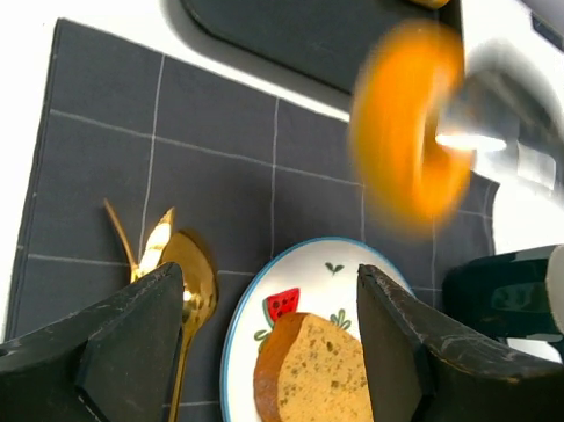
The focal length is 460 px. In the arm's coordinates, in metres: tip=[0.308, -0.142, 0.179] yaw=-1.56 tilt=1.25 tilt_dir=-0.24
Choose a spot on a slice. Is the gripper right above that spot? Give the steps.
Slice: at (312, 401)
Going straight down, the gripper lands at: (116, 309)
Offset right in the image ≈ 0.129 m
Offset up in the image ≈ -0.056 m
Image right, in the arm's axes = (cos(yaw), sin(yaw)) = (cos(-1.56), sin(-1.56)) = (0.011, -1.000)
Image up, in the arm's axes = (-sin(yaw), cos(yaw)) = (1.000, 0.011)
Move = offset right × image right + offset up × image up = 0.129 × (0.011, -1.000) + (-0.056) × (1.000, 0.011) = (-0.055, -0.130) m
Target = tip + move = (0.308, -0.142) + (-0.055, -0.130) = (0.253, -0.272) m
Distance to move = √((-0.055)² + (-0.130)²) = 0.141 m
Lined up (within 0.02 m)? 0.141 ≥ 0.02, so no
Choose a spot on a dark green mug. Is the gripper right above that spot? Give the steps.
Dark green mug: at (532, 293)
Going straight down, the gripper lands at: (116, 309)
Offset right in the image ≈ 0.308 m
Offset up in the image ≈ 0.024 m
Image right, in the arm's axes = (cos(yaw), sin(yaw)) = (cos(-1.56), sin(-1.56)) = (0.011, -1.000)
Image up, in the arm's axes = (-sin(yaw), cos(yaw)) = (1.000, 0.011)
Move = offset right × image right + offset up × image up = 0.308 × (0.011, -1.000) + 0.024 × (1.000, 0.011) = (0.027, -0.308) m
Target = tip + move = (0.308, -0.142) + (0.027, -0.308) = (0.335, -0.450) m
Distance to move = √(0.027² + (-0.308)²) = 0.309 m
Lined up (within 0.02 m)? 0.309 ≥ 0.02, so no
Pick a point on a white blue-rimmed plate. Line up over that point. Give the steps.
White blue-rimmed plate: at (320, 266)
Going straight down, the gripper lands at: (116, 309)
Offset right in the image ≈ 0.152 m
Offset up in the image ≈ 0.043 m
Image right, in the arm's axes = (cos(yaw), sin(yaw)) = (cos(-1.56), sin(-1.56)) = (0.011, -1.000)
Image up, in the arm's axes = (-sin(yaw), cos(yaw)) = (1.000, 0.011)
Move = offset right × image right + offset up × image up = 0.152 × (0.011, -1.000) + 0.043 × (1.000, 0.011) = (0.045, -0.152) m
Target = tip + move = (0.308, -0.142) + (0.045, -0.152) = (0.353, -0.294) m
Distance to move = √(0.045² + (-0.152)²) = 0.159 m
Lined up before the move (within 0.02 m)? 0.159 ≥ 0.02, so no
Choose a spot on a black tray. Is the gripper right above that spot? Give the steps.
Black tray: at (308, 5)
Going straight down, the gripper lands at: (116, 309)
Offset right in the image ≈ 0.141 m
Offset up in the image ≈ 0.288 m
Image right, in the arm's axes = (cos(yaw), sin(yaw)) = (cos(-1.56), sin(-1.56)) = (0.011, -1.000)
Image up, in the arm's axes = (-sin(yaw), cos(yaw)) = (1.000, 0.011)
Move = offset right × image right + offset up × image up = 0.141 × (0.011, -1.000) + 0.288 × (1.000, 0.011) = (0.290, -0.138) m
Target = tip + move = (0.308, -0.142) + (0.290, -0.138) = (0.598, -0.280) m
Distance to move = √(0.290² + (-0.138)²) = 0.321 m
Lined up (within 0.02 m)? 0.321 ≥ 0.02, so no
